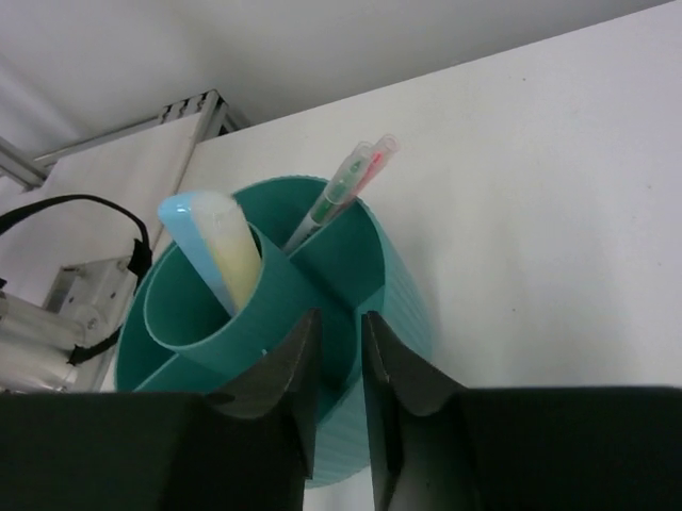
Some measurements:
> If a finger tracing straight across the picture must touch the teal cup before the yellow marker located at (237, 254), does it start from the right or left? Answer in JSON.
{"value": "right"}
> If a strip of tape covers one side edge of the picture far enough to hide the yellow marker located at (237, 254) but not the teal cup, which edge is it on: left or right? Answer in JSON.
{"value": "left"}
